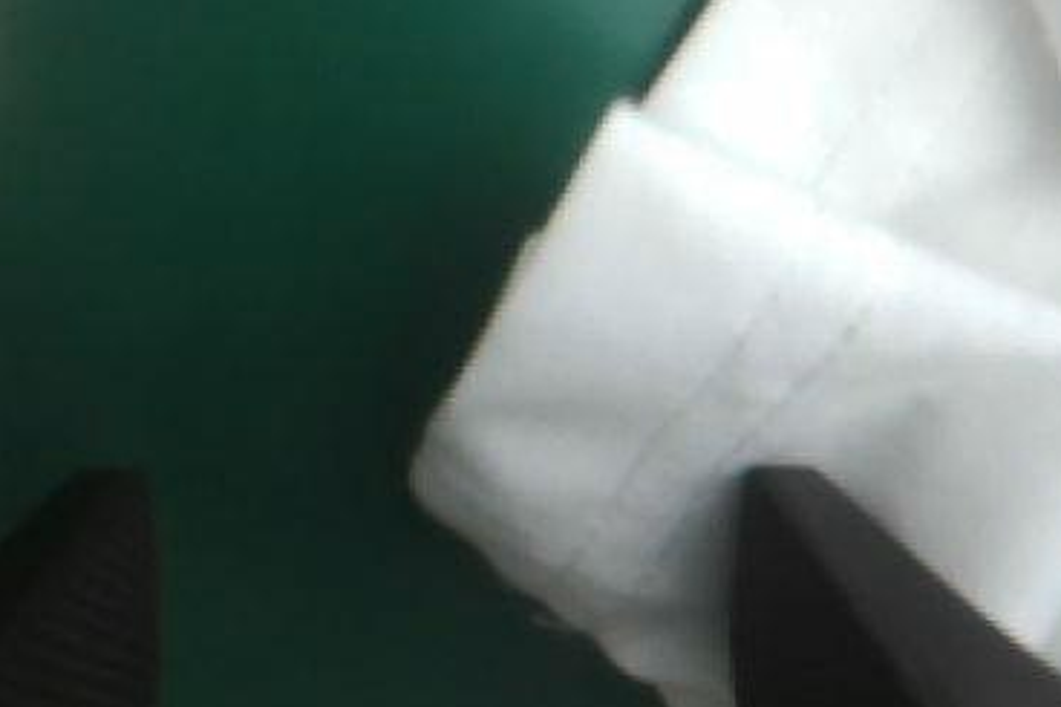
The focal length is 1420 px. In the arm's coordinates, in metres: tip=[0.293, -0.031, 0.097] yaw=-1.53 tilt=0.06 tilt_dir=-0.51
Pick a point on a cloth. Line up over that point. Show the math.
Cloth: at (984, 214)
Going straight down, the gripper lands at: (458, 521)
Offset right in the image ≈ 0.047 m
Offset up in the image ≈ 0.025 m
Image right, in the arm's axes = (cos(yaw), sin(yaw)) = (cos(-1.53), sin(-1.53)) = (0.041, -0.999)
Image up, in the arm's axes = (-sin(yaw), cos(yaw)) = (0.999, 0.041)
Move = offset right * image right + offset up * image up = 0.047 * (0.041, -0.999) + 0.025 * (0.999, 0.041) = (0.027, -0.046) m
New position = tip + move = (0.293, -0.031) + (0.027, -0.046) = (0.320, -0.077) m
Length of the move = sqrt(0.027^2 + (-0.046)^2) = 0.053 m
Lined up before the move (within 0.02 m)? 0.053 >= 0.02, so no
